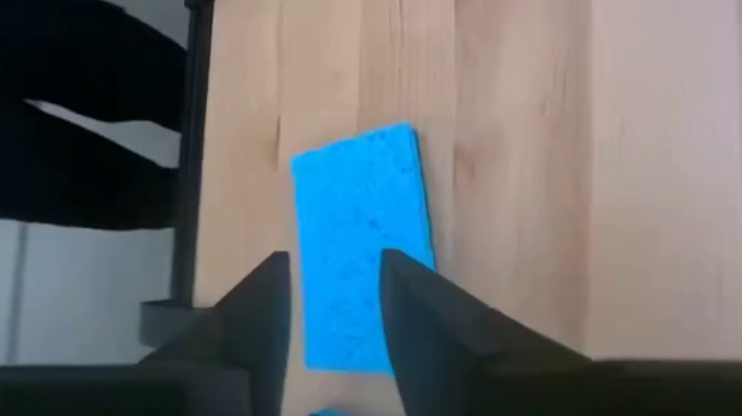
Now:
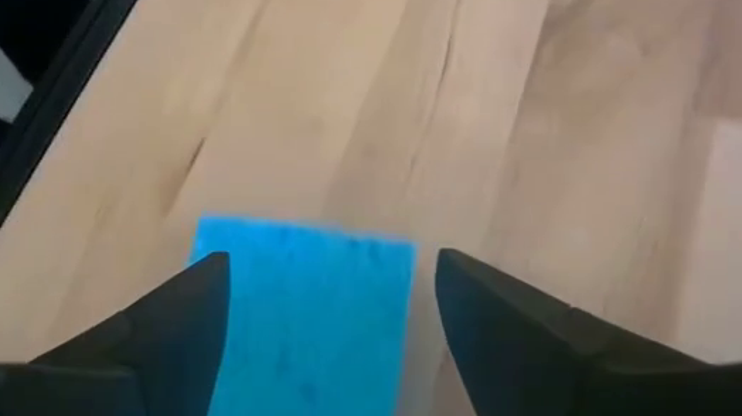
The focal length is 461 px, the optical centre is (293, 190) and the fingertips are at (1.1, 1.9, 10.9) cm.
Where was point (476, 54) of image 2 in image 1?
out of view
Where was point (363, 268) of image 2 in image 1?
[381, 151]
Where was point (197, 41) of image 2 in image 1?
[253, 59]
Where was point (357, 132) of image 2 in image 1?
[362, 68]
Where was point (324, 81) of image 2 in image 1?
[332, 46]
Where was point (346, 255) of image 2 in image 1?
[369, 147]
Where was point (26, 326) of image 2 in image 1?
[233, 266]
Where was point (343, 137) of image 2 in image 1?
[355, 76]
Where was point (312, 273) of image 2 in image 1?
[355, 165]
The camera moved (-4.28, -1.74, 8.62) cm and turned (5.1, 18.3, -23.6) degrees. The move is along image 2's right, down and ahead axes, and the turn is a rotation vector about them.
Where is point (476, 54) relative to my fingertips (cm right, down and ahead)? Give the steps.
In image 1: out of view, so can't triangulate
Estimated depth ≈ 15.5 cm
Right of the camera = (x - centre x) × depth / focal length = (476 - 293) × 15.5 / 461 = 6.2 cm
Down from the camera = (y - centre y) × depth / focal length = (54 - 190) × 15.5 / 461 = -4.6 cm
From the fingertips = (right, down, depth) - fingertips = (6.2, -4.6, 15.5) - (1.1, 1.9, 10.9) = (5.1, -6.5, 4.6) cm
Between the fingers? no
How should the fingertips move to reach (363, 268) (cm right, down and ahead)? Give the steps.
In image 1: (381, 151)
Lens distortion: small
Without the rotation = (381, 151) rotated by (-5.1, -18.3, 23.6) degrees = (236, 200)
Disparity in x = 236 - 363 = -127 px
Pixels from centre = 236 - 293 = -57 px
Depth = (focal length × move right - pixels from centre × move ahead) / disparity = (461 × (-4.28) - (-57) × 8.62) / (-127) = (-1973.08 - (-491.34)) / (-127) = -1481.74 / (-127) = 11.7 cm
Right of the camera = (x - centre x) × depth / focal length = (363 - 293) × 11.7 / 461 = 1.8 cm
Down from the camera = (y - centre y) × depth / focal length = (268 - 190) × 11.7 / 461 = 2.0 cm
From the fingertips = (right, down, depth) - fingertips = (1.8, 2.0, 11.7) - (1.1, 1.9, 10.9) = (0.7, 0.1, 0.8) cm
Between the fingers? maybe
